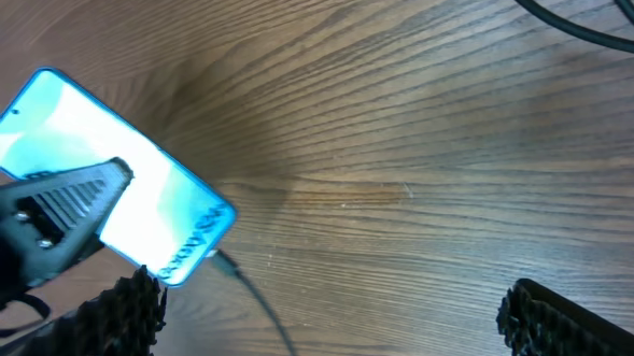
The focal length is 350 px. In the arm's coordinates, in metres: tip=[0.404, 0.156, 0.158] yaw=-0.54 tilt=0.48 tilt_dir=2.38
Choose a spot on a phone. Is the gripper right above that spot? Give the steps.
Phone: pixel (62, 132)
Spot straight below the gripper: (455, 149)
Error right in the image ≈ -0.208 m
Error up in the image ≈ 0.016 m
Image right, in the arm's axes = (cos(yaw), sin(yaw)) = (cos(-0.54), sin(-0.54)) = (0.858, -0.514)
Image up, in the arm's axes = (-sin(yaw), cos(yaw)) = (0.514, 0.858)
Move = error right * image right + error up * image up = -0.208 * (0.858, -0.514) + 0.016 * (0.514, 0.858) = (-0.170, 0.121) m
Goal = tip + move = (0.404, 0.156) + (-0.170, 0.121) = (0.234, 0.277) m
Distance to move = sqrt((-0.170)^2 + 0.121^2) = 0.209 m
Lined up (within 0.02 m)? 0.209 >= 0.02, so no
